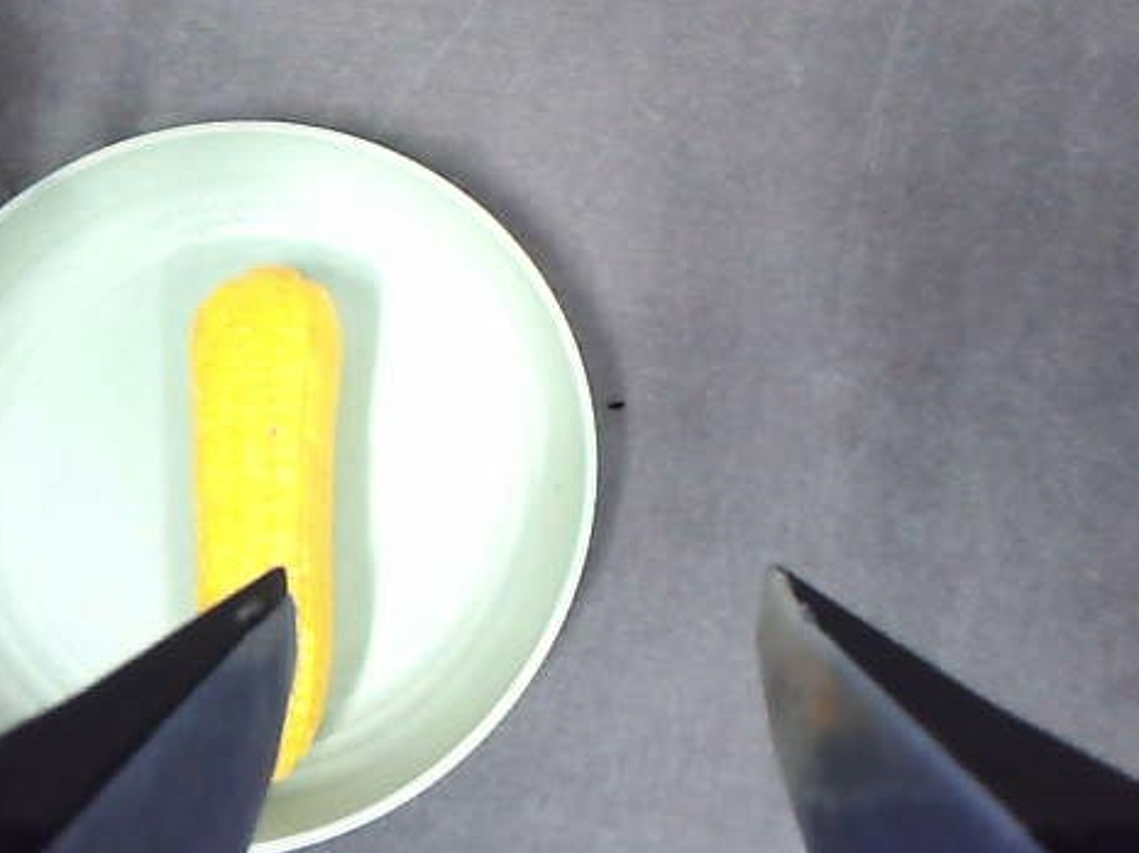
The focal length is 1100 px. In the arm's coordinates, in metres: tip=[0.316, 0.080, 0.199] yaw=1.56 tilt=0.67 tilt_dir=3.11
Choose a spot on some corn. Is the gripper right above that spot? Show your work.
Corn: pixel (270, 336)
Spot straight below the gripper: (512, 661)
Offset right in the picture ≈ -0.066 m
Offset up in the picture ≈ 0.084 m
Picture right, in the arm's axes = (cos(yaw), sin(yaw)) = (cos(1.56), sin(1.56)) = (0.011, 1.000)
Picture up, in the arm's axes = (-sin(yaw), cos(yaw)) = (-1.000, 0.011)
Move = offset right · picture right + offset up · picture up = -0.066 · (0.011, 1.000) + 0.084 · (-1.000, 0.011) = (-0.085, -0.065) m
Target = tip + move = (0.316, 0.080) + (-0.085, -0.065) = (0.231, 0.015) m
Length of the move = √((-0.085)² + (-0.065)²) = 0.107 m
Lined up (within 0.02 m)? 0.107 ≥ 0.02, so no
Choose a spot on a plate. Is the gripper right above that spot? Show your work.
Plate: pixel (25, 521)
Spot straight below the gripper: (512, 661)
Offset right in the picture ≈ -0.140 m
Offset up in the picture ≈ 0.039 m
Picture right, in the arm's axes = (cos(yaw), sin(yaw)) = (cos(1.56), sin(1.56)) = (0.011, 1.000)
Picture up, in the arm's axes = (-sin(yaw), cos(yaw)) = (-1.000, 0.011)
Move = offset right · picture right + offset up · picture up = -0.140 · (0.011, 1.000) + 0.039 · (-1.000, 0.011) = (-0.041, -0.140) m
Target = tip + move = (0.316, 0.080) + (-0.041, -0.140) = (0.275, -0.060) m
Length of the move = √((-0.041)² + (-0.140)²) = 0.146 m
Lined up (within 0.02 m)? 0.146 ≥ 0.02, so no
